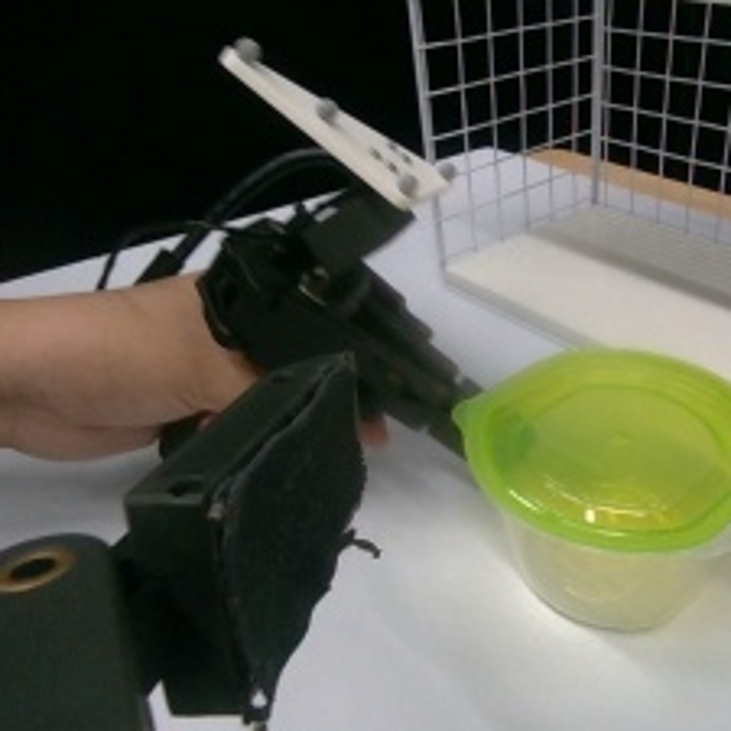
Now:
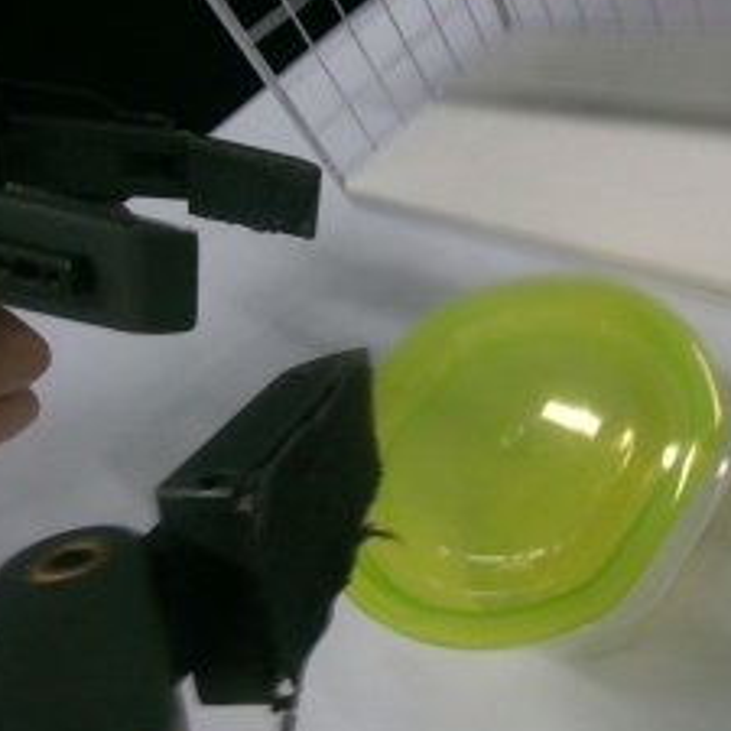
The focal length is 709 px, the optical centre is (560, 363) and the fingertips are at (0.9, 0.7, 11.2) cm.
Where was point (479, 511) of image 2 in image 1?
[586, 474]
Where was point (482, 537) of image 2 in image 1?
[583, 489]
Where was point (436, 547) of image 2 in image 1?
[545, 482]
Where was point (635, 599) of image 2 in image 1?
[713, 543]
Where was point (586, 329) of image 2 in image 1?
[678, 391]
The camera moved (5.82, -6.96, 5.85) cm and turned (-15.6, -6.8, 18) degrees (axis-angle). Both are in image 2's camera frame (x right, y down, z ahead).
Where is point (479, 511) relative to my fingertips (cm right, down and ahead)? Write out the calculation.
Match in image 1: (586, 474)
Lens distortion: small
Without the rotation = (586, 474) rotated by (15.6, 6.8, -18) degrees = (673, 256)
Parallax in y = 256 - 511 = -255 px
Pixels from centre = 256 - 363 = -107 px
Depth = (focal length * move down - pixels from centre * move ahead) / parallax = (709 * (-6.96) - (-107) * 5.85) / (-255) = (-4934.64 - (-625.95)) / (-255) = -4308.69 / (-255) = 16.9 cm
Right of the camera = (x - centre x) * depth / focal length = (479 - 560) * 16.9 / 709 = -1.9 cm
Down from the camera = (y - centre y) * depth / focal length = (511 - 363) * 16.9 / 709 = 3.5 cm
From the fingertips = (right, down, depth) - fingertips = (-1.9, 3.5, 16.9) - (0.9, 0.7, 11.2) = (-2.8, 2.8, 5.7) cm
If I closed now, would that point be between the fingertips? no
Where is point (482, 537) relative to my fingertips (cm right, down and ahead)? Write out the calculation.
Match in image 1: (583, 489)
Lens distortion: small
Without the rotation = (583, 489) rotated by (15.6, 6.8, -18) degrees = (674, 271)
Parallax in y = 271 - 537 = -266 px
Pixels from centre = 271 - 363 = -92 px
Depth = (focal length * move down - pixels from centre * move ahead) / parallax = (709 * (-6.96) - (-92) * 5.85) / (-266) = (-4934.64 - (-538.2)) / (-266) = -4396.44 / (-266) = 16.5 cm
Right of the camera = (x - centre x) * depth / focal length = (482 - 560) * 16.5 / 709 = -1.8 cm
Down from the camera = (y - centre y) * depth / focal length = (537 - 363) * 16.5 / 709 = 4.0 cm
From the fingertips = (right, down, depth) - fingertips = (-1.8, 4.0, 16.5) - (0.9, 0.7, 11.2) = (-2.7, 3.3, 5.3) cm
If I closed now, would that point be between the fingertips? no
